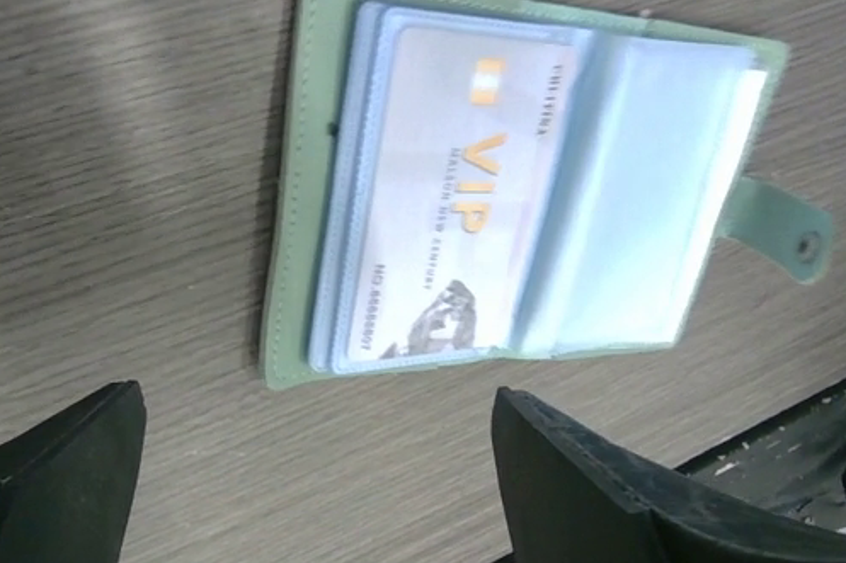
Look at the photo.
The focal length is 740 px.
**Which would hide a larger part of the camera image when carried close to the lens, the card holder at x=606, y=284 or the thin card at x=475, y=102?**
the card holder

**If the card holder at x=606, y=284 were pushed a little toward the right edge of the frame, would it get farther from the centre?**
yes

